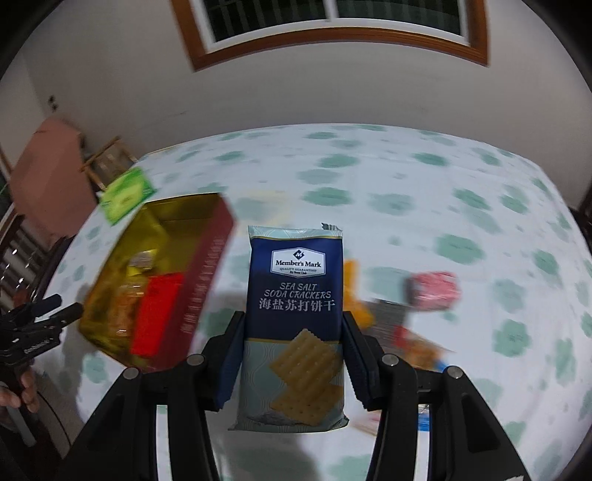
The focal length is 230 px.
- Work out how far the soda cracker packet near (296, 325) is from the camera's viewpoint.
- 10.5 centimeters
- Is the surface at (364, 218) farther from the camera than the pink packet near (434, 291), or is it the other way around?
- The surface at (364, 218)
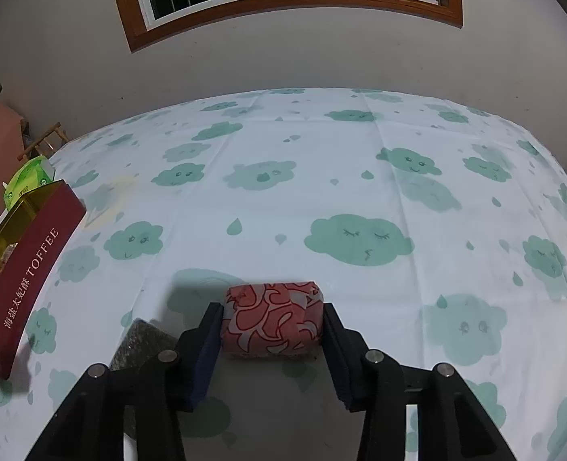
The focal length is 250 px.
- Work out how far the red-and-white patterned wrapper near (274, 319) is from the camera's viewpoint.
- 9.7 centimeters
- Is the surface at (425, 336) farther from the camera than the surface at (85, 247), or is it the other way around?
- The surface at (85, 247)
